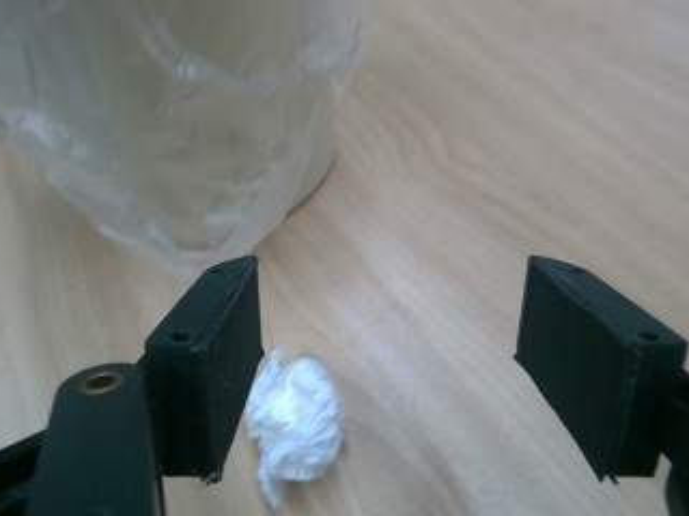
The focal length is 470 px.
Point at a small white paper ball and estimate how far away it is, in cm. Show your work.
Location: (296, 418)
Edge pixels: (279, 348), (309, 480)
Apparent span = √((309 - 279)² + (480 - 348)²) = 135 px
Real span ≈ 4.4 cm
Distance = focal length · real span / apparent span = 470 · 4.4 / 135 = 15.3 cm
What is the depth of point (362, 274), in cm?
20.1
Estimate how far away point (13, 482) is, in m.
0.06
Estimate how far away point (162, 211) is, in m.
0.18
